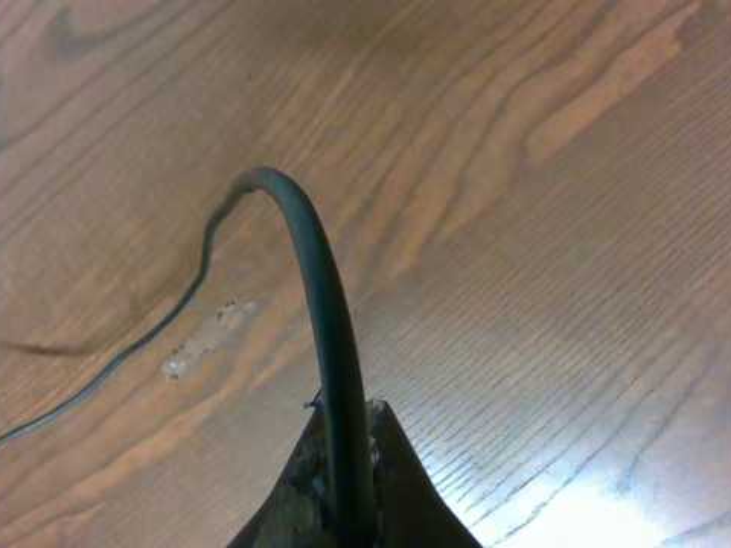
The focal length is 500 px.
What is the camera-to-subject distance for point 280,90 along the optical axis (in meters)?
0.31

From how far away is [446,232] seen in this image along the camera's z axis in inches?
11.78

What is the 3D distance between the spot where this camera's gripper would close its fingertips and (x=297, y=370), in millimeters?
227

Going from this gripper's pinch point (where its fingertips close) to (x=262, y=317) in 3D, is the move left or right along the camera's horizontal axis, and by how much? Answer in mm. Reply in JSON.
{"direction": "left", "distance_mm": 62}

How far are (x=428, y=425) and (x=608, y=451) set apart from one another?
10.3 centimetres

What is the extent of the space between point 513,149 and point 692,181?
0.10 m

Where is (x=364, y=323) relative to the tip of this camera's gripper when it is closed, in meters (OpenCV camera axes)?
(0.004, -0.004, 0.214)

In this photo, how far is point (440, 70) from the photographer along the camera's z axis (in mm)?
296

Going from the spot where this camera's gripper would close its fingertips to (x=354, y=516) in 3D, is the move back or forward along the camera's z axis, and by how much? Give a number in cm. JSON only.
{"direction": "back", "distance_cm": 3.4}

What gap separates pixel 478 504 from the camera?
0.30 metres

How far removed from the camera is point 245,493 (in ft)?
1.07

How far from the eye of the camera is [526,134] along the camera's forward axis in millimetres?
290

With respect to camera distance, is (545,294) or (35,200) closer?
(545,294)

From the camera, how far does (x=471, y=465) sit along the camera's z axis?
303 mm

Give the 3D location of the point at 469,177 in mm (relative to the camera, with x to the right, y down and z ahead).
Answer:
(62, -57, 296)

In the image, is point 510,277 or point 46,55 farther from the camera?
point 46,55

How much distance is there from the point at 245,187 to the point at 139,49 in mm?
124

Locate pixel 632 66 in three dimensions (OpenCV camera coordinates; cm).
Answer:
(15.0, -11.7, 28.1)

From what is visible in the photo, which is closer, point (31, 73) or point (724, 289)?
point (724, 289)

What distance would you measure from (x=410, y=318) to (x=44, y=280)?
0.852 ft

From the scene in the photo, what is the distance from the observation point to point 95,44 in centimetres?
32.8

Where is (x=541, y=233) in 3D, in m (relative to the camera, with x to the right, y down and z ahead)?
(0.102, -0.024, 0.291)

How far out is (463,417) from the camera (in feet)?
0.99

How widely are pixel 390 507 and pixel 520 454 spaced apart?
0.865 ft

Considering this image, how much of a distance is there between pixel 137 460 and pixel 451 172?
286 mm
